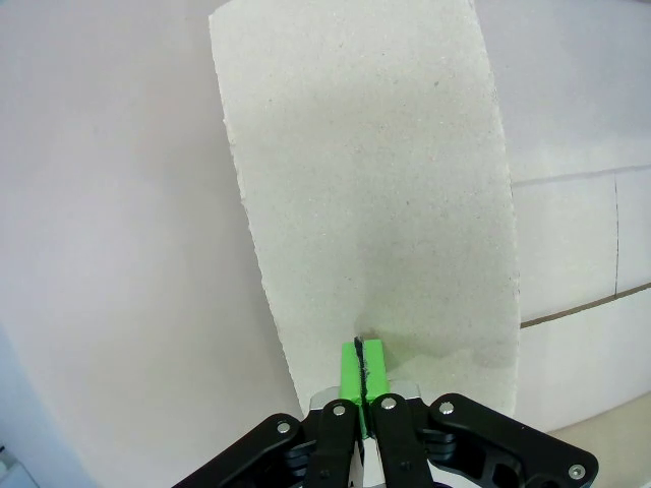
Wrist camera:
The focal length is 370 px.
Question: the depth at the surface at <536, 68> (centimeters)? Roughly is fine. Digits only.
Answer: 18

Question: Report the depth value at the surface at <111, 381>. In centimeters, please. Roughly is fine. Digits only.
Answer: 29

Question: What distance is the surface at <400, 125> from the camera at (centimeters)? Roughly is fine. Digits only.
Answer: 12

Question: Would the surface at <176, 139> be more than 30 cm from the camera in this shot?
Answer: nope

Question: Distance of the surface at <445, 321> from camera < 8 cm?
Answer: nope

